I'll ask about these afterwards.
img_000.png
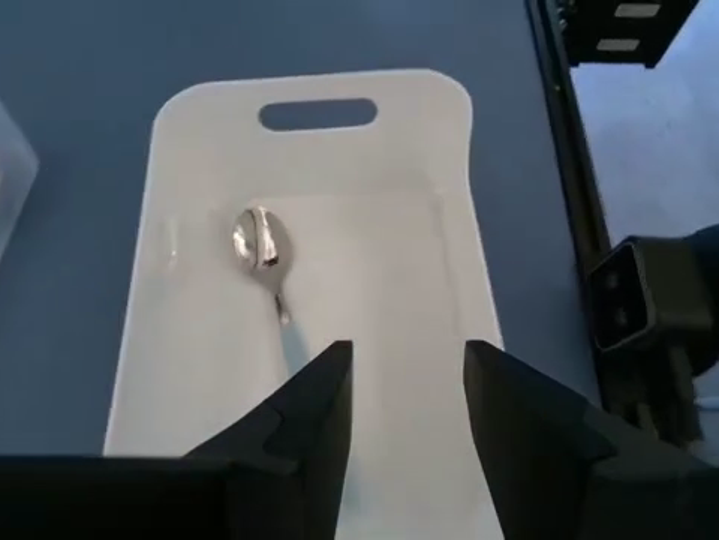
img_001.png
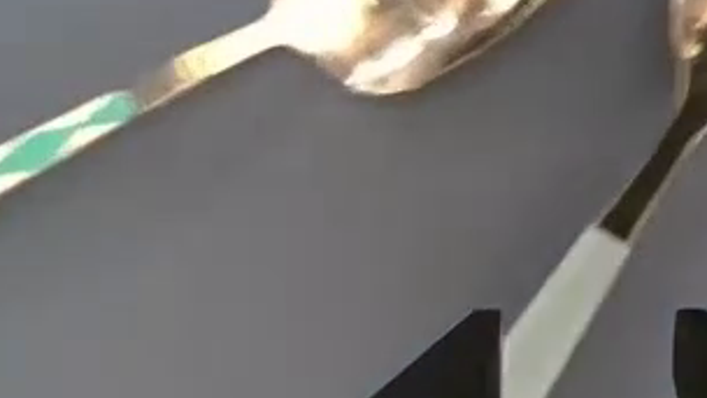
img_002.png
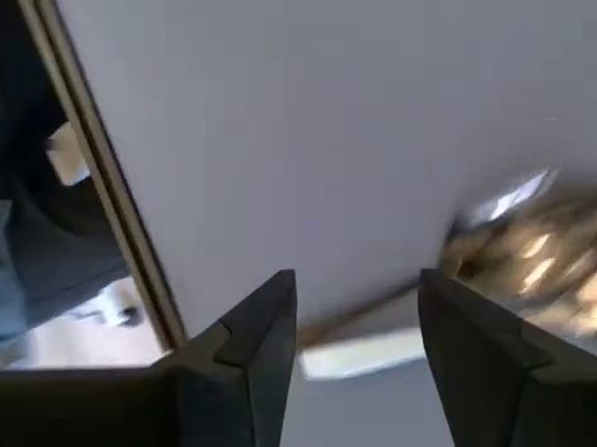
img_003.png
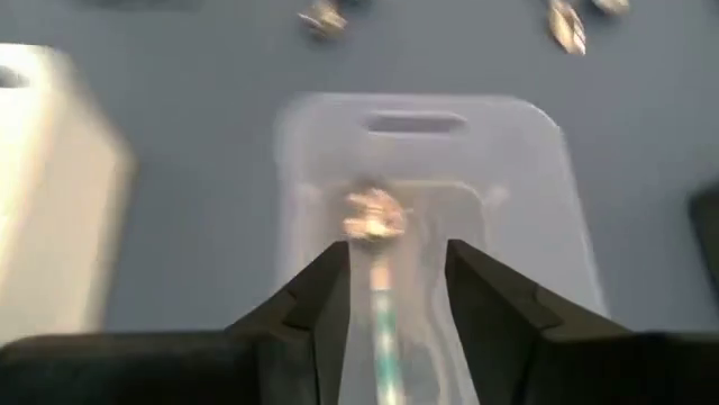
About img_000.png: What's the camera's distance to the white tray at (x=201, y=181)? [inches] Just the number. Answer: 9.8
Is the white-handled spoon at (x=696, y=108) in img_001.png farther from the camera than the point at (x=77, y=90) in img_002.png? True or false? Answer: False
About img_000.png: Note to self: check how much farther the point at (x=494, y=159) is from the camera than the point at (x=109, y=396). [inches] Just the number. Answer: 2.4
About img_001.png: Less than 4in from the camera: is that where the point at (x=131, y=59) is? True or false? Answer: False
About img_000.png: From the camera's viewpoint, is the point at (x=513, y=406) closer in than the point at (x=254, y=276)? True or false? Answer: True
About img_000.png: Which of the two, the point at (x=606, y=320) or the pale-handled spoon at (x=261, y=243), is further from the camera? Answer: pale-handled spoon at (x=261, y=243)
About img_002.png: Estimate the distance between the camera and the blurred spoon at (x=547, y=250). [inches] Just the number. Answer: 6.2
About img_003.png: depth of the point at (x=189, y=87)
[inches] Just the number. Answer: 10.8
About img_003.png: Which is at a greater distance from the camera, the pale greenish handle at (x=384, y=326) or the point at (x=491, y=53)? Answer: point at (x=491, y=53)
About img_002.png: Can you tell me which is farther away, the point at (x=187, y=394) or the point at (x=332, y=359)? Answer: point at (x=332, y=359)
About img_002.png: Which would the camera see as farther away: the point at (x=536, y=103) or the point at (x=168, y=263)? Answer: point at (x=168, y=263)
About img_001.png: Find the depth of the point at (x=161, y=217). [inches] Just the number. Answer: 5.5
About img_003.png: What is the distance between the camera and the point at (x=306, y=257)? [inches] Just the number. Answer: 9.1
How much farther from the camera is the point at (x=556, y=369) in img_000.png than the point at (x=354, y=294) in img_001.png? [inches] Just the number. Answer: 4.1
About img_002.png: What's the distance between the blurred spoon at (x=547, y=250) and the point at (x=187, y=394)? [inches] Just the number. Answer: 6.4
